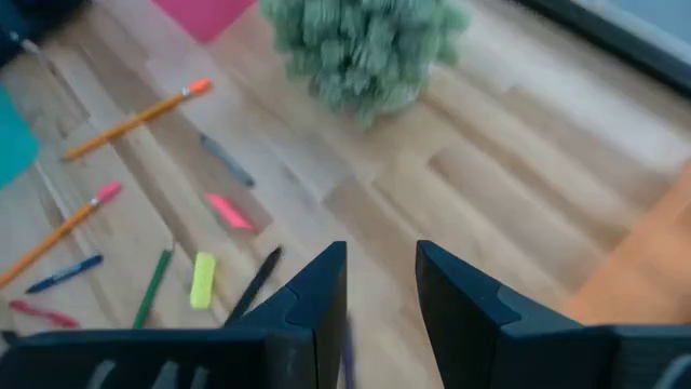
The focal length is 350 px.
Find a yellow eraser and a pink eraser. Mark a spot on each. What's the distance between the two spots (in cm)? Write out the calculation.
Yellow eraser: at (205, 264), depth ≈ 32.2 cm
Pink eraser: at (221, 204), depth ≈ 32.8 cm
Difference in the image plane ≈ 5.6 cm
Depth difference = 32.8 − 32.2 = 0.6 cm
Total distance = √(difference in the image plane² + depth difference²) = √(5.6² + 0.6²) = 5.6 cm
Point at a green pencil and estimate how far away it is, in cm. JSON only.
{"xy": [166, 254], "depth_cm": 34.2}
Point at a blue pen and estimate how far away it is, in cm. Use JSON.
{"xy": [82, 266], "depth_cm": 35.6}
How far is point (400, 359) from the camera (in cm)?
28.0
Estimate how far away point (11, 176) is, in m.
0.408
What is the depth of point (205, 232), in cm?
34.4
